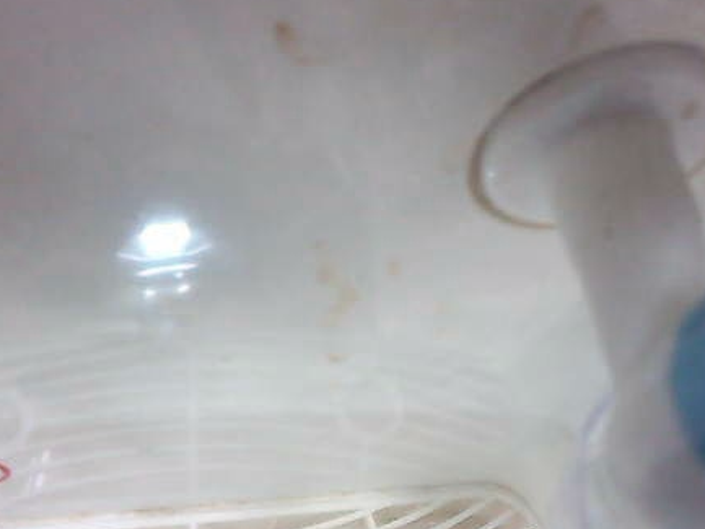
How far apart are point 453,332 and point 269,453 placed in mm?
73

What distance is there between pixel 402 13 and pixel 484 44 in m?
0.010

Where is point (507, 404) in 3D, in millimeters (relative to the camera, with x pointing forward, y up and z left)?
(179, -34, -38)

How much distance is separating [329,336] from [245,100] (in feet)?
0.204

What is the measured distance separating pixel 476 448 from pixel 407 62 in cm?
15.1

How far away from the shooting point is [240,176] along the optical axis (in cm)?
9.3

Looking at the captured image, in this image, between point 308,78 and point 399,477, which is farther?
point 399,477

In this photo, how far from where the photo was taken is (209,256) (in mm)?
108

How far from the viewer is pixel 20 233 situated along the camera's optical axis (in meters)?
0.098

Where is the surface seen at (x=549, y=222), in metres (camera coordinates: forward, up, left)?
(0.110, 0.006, -0.029)

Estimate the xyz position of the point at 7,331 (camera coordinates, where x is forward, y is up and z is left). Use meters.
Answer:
(0.120, -0.011, 0.055)

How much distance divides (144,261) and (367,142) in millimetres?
38

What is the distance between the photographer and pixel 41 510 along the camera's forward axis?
0.209 m

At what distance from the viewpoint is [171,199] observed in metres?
0.095

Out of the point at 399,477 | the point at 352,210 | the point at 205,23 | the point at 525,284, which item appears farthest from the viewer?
the point at 399,477

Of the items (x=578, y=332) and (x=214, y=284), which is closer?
(x=214, y=284)

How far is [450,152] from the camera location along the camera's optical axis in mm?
94

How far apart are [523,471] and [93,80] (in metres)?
0.194

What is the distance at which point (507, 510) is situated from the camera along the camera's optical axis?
0.804 feet

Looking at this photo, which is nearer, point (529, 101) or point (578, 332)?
point (529, 101)

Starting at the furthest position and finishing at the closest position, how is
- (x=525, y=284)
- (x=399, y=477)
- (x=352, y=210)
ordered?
(x=399, y=477) > (x=525, y=284) > (x=352, y=210)

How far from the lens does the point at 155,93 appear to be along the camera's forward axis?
7.9cm

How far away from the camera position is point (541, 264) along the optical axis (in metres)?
0.122
